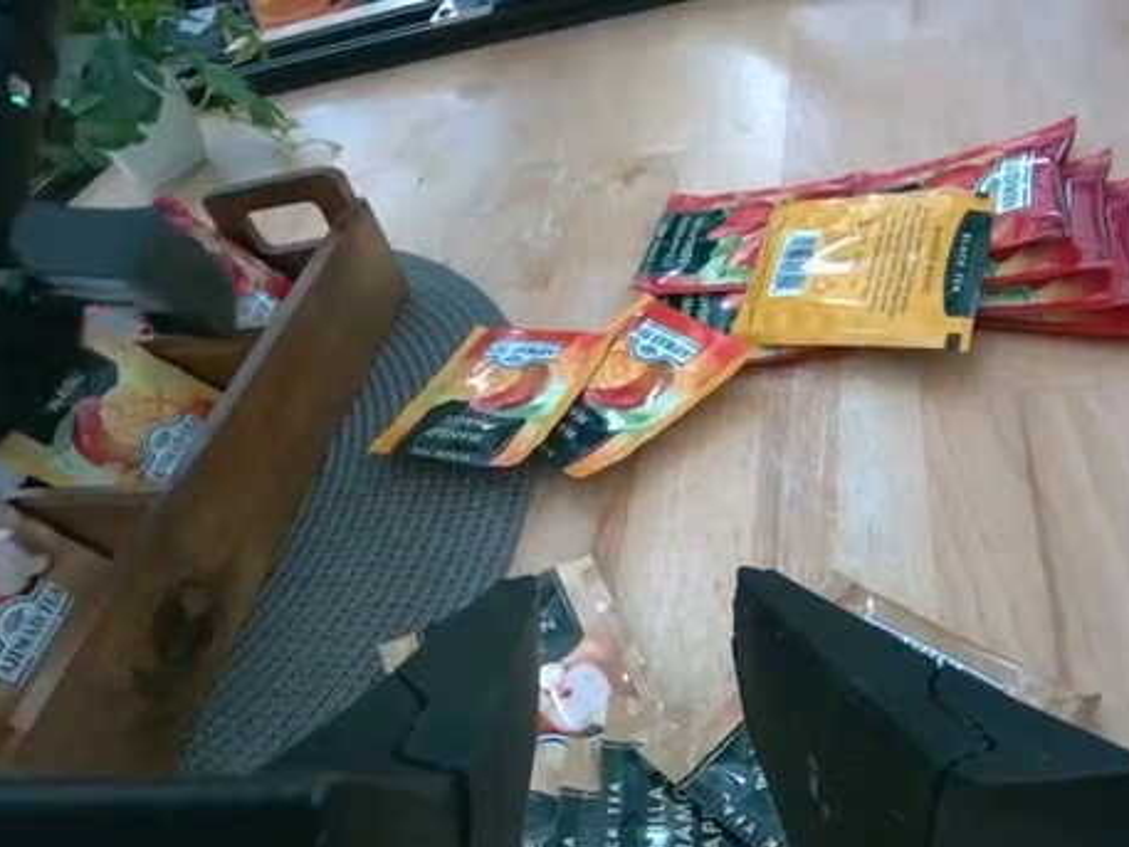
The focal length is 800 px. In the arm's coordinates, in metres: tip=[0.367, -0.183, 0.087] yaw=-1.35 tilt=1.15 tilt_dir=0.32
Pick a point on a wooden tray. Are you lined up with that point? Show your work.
Wooden tray: at (188, 534)
Where the gripper would land if lowered vertically: (689, 815)
Error right in the picture ≈ -0.140 m
Error up in the picture ≈ 0.089 m
Picture right, in the arm's axes = (cos(yaw), sin(yaw)) = (cos(-1.35), sin(-1.35)) = (0.219, -0.976)
Picture up, in the arm's axes = (-sin(yaw), cos(yaw)) = (0.976, 0.219)
Move = error right · picture right + error up · picture up = -0.140 · (0.219, -0.976) + 0.089 · (0.976, 0.219) = (0.056, 0.156) m
Goal = tip + move = (0.367, -0.183) + (0.056, 0.156) = (0.423, -0.027) m
Distance to move = √(0.056² + 0.156²) = 0.166 m
Lined up (within 0.02 m)? 0.166 ≥ 0.02, so no
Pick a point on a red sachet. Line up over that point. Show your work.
Red sachet: at (1006, 169)
Where the gripper would land if lowered vertically: (689, 815)
Error right in the picture ≈ 0.130 m
Error up in the picture ≈ 0.192 m
Picture right, in the arm's axes = (cos(yaw), sin(yaw)) = (cos(-1.35), sin(-1.35)) = (0.219, -0.976)
Picture up, in the arm's axes = (-sin(yaw), cos(yaw)) = (0.976, 0.219)
Move = error right · picture right + error up · picture up = 0.130 · (0.219, -0.976) + 0.192 · (0.976, 0.219) = (0.216, -0.085) m
Goal = tip + move = (0.367, -0.183) + (0.216, -0.085) = (0.583, -0.268) m
Distance to move = √(0.216² + (-0.085)²) = 0.232 m
Lined up before the move (within 0.02 m)? 0.232 ≥ 0.02, so no
